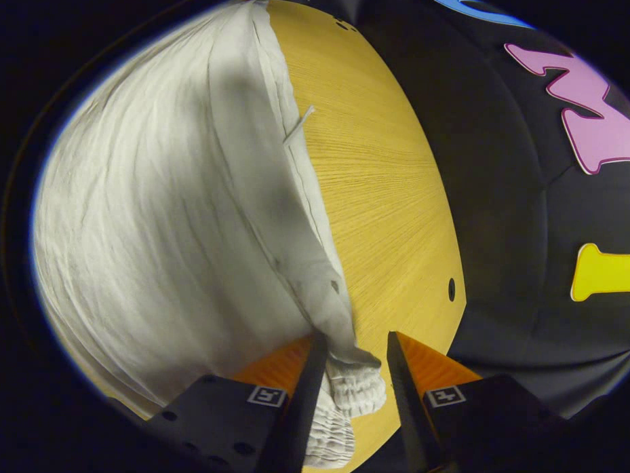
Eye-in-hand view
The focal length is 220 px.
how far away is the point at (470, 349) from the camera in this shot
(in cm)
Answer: about 46 cm
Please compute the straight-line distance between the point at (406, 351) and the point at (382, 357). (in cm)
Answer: about 13 cm
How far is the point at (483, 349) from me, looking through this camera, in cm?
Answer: about 43 cm
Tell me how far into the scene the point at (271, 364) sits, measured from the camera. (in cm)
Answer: about 9 cm
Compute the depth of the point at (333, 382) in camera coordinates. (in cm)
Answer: about 12 cm
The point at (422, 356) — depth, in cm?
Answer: about 9 cm
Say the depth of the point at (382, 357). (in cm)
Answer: about 19 cm
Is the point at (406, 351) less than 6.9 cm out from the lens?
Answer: no
